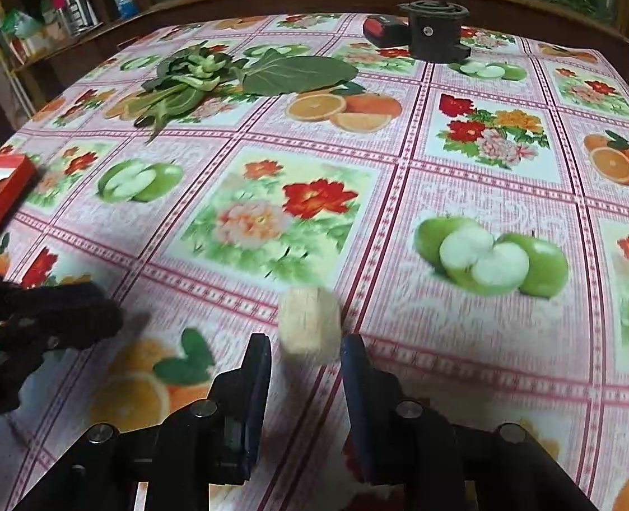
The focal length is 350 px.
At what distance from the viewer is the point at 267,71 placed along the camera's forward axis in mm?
298

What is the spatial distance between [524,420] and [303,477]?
0.299ft

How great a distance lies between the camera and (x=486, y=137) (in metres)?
0.216

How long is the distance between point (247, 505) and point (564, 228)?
209 millimetres

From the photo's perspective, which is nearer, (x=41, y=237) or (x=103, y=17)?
(x=41, y=237)

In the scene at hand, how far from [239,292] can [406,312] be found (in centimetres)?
7.8

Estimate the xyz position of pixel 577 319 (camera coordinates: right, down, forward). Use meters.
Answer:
(0.126, 0.030, 0.128)

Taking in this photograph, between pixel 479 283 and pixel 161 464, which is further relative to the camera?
pixel 479 283

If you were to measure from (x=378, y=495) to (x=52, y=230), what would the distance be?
273 mm

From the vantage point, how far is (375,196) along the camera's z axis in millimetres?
191

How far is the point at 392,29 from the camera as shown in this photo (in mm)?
319

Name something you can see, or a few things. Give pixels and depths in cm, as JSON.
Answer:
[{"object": "pale chunk", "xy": [309, 327], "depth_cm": 13.2}]

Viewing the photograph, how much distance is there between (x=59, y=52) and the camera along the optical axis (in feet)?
3.476

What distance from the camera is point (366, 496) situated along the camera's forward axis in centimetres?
10.3

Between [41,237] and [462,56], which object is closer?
[41,237]

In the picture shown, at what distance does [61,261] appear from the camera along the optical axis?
0.189 meters

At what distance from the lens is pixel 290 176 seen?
0.208 metres

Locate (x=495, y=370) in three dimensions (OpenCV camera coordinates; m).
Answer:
(0.077, 0.048, 0.125)
